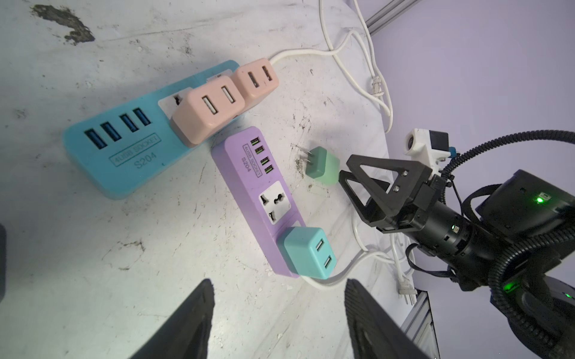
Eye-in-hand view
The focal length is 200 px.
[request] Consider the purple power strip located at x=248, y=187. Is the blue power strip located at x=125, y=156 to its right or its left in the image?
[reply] left
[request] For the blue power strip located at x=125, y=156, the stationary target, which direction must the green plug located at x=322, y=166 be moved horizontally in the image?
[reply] left
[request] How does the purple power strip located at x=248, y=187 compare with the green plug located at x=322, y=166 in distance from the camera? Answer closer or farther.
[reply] closer
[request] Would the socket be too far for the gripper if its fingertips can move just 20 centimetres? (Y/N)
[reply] N
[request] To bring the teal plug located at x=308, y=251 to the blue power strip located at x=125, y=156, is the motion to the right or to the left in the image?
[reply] left
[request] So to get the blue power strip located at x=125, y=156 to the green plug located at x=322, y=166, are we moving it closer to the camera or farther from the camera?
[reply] farther
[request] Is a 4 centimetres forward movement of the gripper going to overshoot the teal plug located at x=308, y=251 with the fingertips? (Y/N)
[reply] N
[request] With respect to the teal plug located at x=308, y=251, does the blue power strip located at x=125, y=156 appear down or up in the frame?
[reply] up
